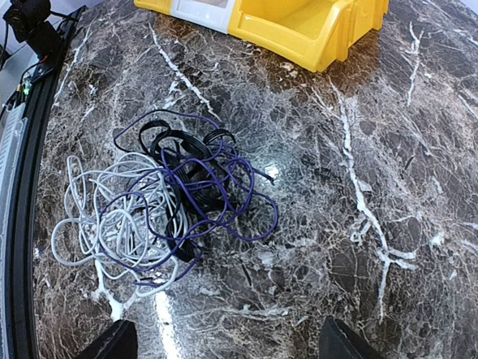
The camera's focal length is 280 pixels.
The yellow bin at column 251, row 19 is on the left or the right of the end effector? Right
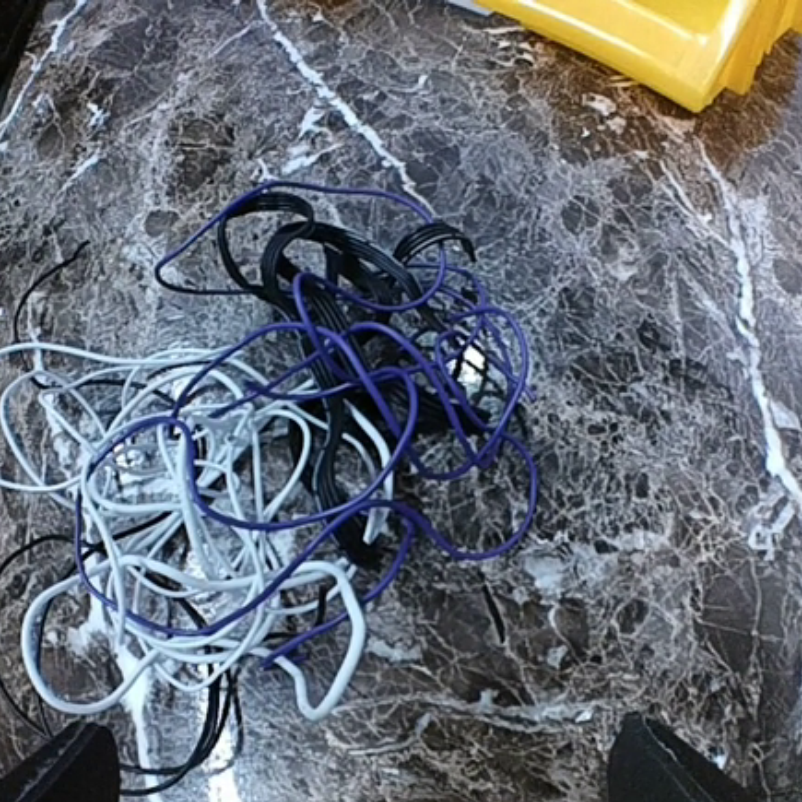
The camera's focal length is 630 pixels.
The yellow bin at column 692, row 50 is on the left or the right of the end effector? Right
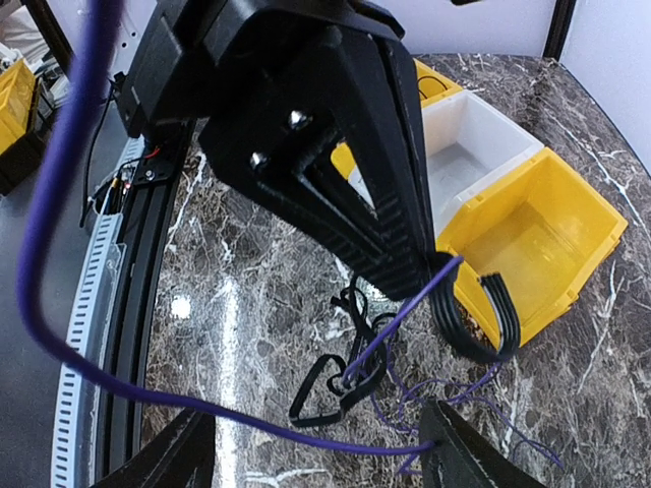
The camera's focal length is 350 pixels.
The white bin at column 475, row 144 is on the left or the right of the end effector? Right
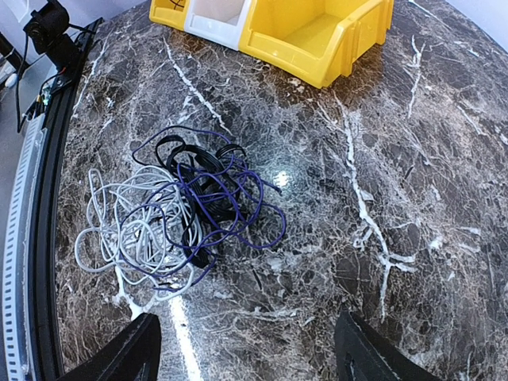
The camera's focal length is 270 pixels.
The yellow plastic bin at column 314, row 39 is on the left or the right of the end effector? Right
